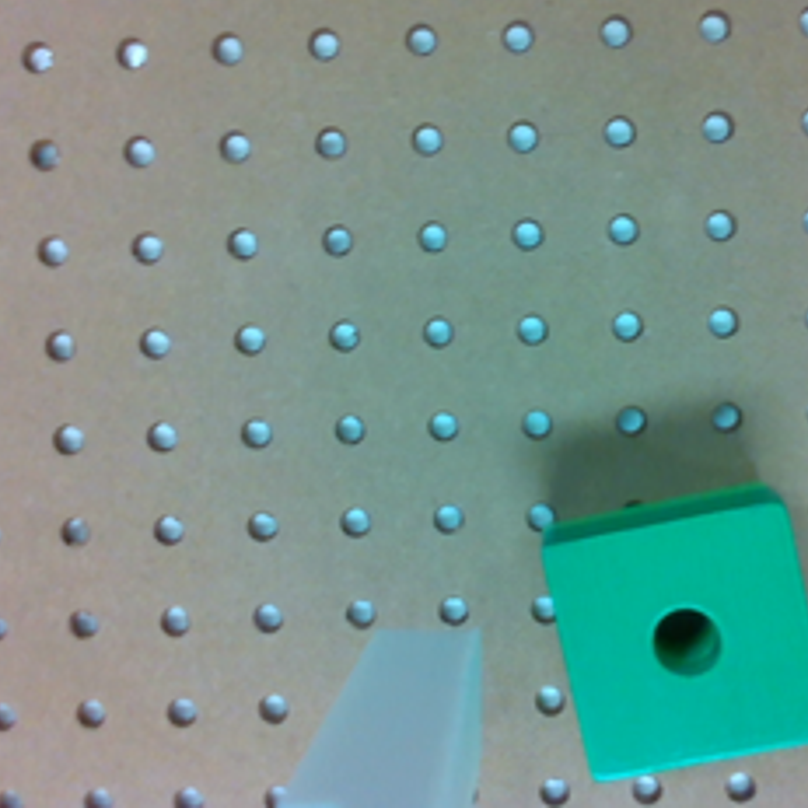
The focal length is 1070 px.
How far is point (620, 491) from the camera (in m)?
0.281
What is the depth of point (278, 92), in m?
0.275
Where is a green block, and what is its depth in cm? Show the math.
Position in the image: (680, 603)
Opposite edges: (660, 505), (710, 756)
Size in pixels = √((710 - 660)² + (756 - 505)²) = 256 px
True size ≈ 6.0 cm
Depth = focal length × true size / size in pixels = 1070 × 6.0 / 256 = 25.1 cm
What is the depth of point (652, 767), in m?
0.255
